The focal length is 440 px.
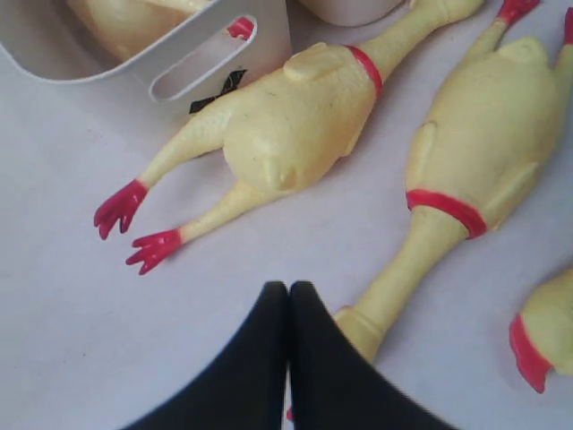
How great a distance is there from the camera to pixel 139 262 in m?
0.357

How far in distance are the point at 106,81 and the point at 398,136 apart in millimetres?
221

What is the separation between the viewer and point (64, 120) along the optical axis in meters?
0.414

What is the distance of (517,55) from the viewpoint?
0.278m

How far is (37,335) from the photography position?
0.352 metres

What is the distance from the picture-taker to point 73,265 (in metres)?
0.366

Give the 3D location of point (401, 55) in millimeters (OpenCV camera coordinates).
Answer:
(90, -108, 343)

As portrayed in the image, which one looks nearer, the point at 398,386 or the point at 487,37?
the point at 398,386

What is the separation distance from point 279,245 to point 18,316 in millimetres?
219

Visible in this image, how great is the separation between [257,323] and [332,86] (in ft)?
0.787

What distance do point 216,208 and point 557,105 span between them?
0.790ft

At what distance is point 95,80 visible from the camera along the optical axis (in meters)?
0.239

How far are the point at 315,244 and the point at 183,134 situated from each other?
0.418 feet

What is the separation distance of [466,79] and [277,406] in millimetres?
275

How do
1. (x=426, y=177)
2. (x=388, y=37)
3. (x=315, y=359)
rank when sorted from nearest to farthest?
(x=315, y=359) < (x=426, y=177) < (x=388, y=37)

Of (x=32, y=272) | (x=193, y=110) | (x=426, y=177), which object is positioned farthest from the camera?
(x=32, y=272)

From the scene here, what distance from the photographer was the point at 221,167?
372 mm

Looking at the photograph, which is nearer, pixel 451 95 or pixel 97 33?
pixel 451 95

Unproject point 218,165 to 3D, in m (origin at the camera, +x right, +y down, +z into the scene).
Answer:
(-0.057, -0.025, 0.374)

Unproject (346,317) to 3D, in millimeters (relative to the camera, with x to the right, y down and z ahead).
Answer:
(38, 77, 279)

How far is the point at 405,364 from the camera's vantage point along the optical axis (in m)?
0.304

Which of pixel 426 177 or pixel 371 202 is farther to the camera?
pixel 371 202

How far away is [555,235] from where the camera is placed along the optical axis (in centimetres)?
31.3
